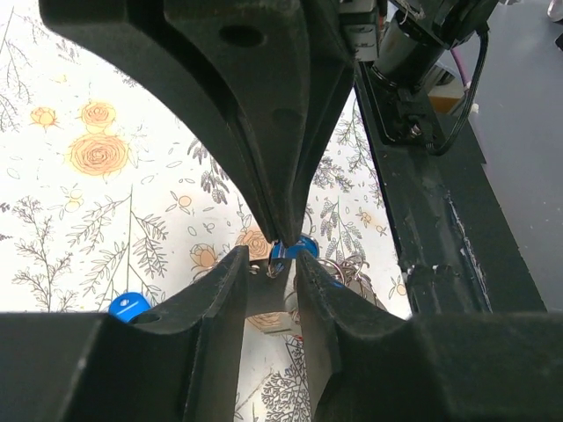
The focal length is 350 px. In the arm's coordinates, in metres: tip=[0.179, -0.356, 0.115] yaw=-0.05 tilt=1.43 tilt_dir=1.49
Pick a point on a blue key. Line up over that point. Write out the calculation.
Blue key: at (288, 254)
Spot straight below the gripper: (262, 274)
Gap right in the image ≈ 0.011 m
Gap up in the image ≈ 0.008 m
Image right, in the arm's axes = (cos(yaw), sin(yaw)) = (cos(-0.05), sin(-0.05)) = (0.999, -0.050)
Image up, in the arm's axes = (-sin(yaw), cos(yaw)) = (0.050, 0.999)
Move = gap right * image right + gap up * image up = 0.011 * (0.999, -0.050) + 0.008 * (0.050, 0.999) = (0.011, 0.007) m
Goal = tip + move = (0.179, -0.356) + (0.011, 0.007) = (0.190, -0.349) m
Distance to move = sqrt(0.011^2 + 0.007^2) = 0.013 m
Already lined up (within 0.02 m)? 0.013 < 0.02, so yes
